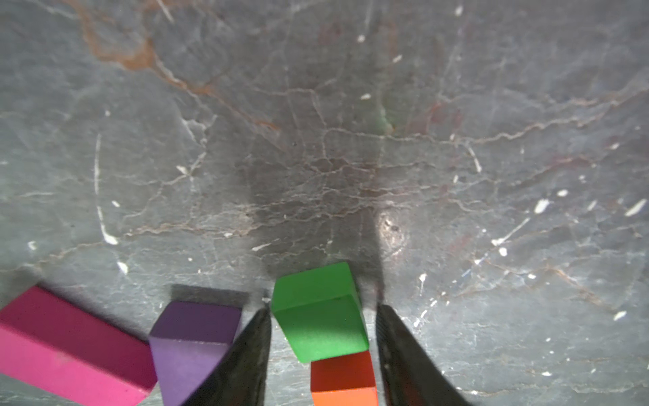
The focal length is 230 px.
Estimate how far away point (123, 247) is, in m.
0.081
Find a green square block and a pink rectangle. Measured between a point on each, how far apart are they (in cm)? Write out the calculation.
Green square block: pixel (316, 310), depth ≈ 7.6 cm
Pink rectangle: pixel (66, 353), depth ≈ 8.4 cm
Difference in the image plane ≈ 9.4 cm
Depth difference = 8.4 − 7.6 = 0.8 cm
Distance = √(difference in the image plane² + depth difference²) = √(9.4² + 0.8²) = 9.4 cm
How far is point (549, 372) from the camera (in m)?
0.123
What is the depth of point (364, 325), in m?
0.086
